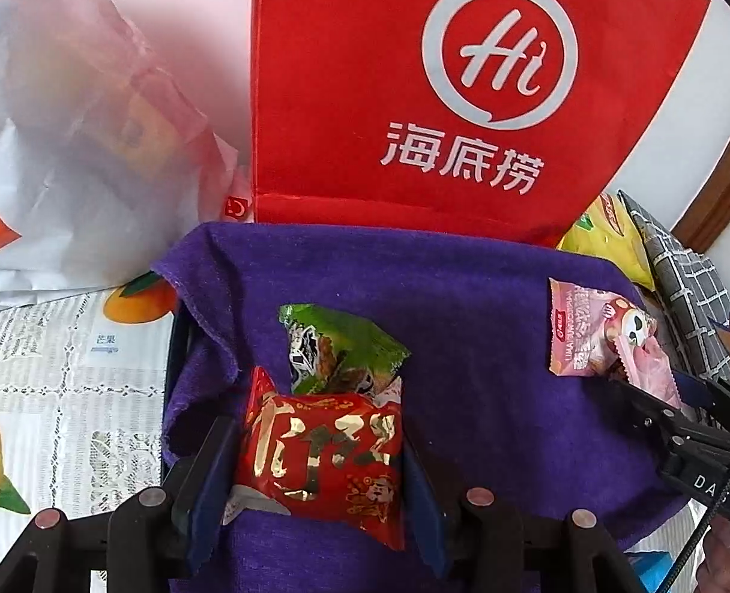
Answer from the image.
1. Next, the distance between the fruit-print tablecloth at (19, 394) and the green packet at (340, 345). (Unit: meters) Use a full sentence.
The distance of the fruit-print tablecloth at (19, 394) from the green packet at (340, 345) is about 0.186 m.
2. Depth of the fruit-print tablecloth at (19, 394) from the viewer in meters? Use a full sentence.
The distance between the lens and the fruit-print tablecloth at (19, 394) is 0.133 m.
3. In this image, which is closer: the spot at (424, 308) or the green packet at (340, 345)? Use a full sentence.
Of the spot at (424, 308) and the green packet at (340, 345), the lower depth value goes to the green packet at (340, 345).
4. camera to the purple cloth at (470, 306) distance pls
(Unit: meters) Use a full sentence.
The purple cloth at (470, 306) is at a depth of 0.237 m.
